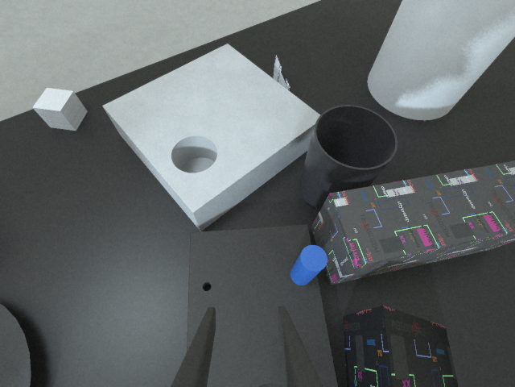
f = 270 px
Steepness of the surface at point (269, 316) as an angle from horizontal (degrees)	0
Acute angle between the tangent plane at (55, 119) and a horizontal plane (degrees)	90
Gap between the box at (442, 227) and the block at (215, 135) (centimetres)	8.0
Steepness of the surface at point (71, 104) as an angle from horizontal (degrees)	89
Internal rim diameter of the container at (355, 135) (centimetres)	7.5
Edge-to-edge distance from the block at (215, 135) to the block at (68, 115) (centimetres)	6.1
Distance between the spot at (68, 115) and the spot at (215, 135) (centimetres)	21.0
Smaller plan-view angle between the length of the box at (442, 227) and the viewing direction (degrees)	75
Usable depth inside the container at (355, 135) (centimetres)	9.6
